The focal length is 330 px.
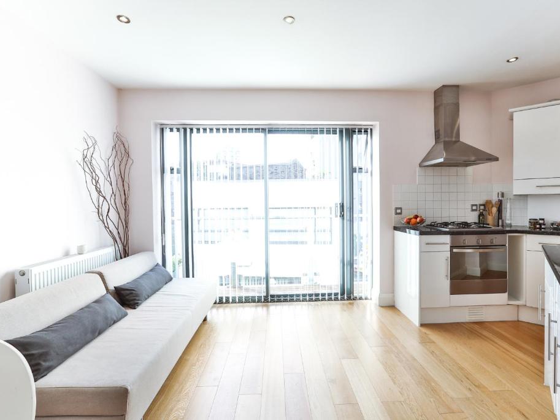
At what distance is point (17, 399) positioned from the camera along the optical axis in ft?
3.84

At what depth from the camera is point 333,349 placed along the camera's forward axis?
9.21ft

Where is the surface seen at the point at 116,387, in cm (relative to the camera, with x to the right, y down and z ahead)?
(-75, 82, 154)

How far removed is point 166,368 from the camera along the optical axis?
204 centimetres

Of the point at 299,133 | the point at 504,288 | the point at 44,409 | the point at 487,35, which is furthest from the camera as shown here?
the point at 299,133

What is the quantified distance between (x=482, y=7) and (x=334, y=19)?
99 centimetres

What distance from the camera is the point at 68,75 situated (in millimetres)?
2931

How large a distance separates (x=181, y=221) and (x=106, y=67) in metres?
1.81

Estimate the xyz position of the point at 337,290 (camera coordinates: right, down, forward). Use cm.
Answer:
(74, 103, 419)

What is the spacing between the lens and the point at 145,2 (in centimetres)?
217

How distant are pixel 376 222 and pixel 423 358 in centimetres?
177

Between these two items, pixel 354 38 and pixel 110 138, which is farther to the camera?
pixel 110 138

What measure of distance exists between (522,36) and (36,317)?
3.92m

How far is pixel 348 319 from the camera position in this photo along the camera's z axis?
3.51m

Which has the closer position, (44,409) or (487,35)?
(44,409)

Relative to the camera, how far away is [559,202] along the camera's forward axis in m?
3.47

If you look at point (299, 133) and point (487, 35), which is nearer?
point (487, 35)

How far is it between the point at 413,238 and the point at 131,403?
9.40 ft

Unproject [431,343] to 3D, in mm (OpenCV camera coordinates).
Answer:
(1357, 1190, 2912)

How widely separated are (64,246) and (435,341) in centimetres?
337

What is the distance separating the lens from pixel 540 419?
6.05ft

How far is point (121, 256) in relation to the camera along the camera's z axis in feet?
12.3

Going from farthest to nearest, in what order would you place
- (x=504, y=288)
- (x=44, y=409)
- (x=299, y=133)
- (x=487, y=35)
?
(x=299, y=133), (x=504, y=288), (x=487, y=35), (x=44, y=409)
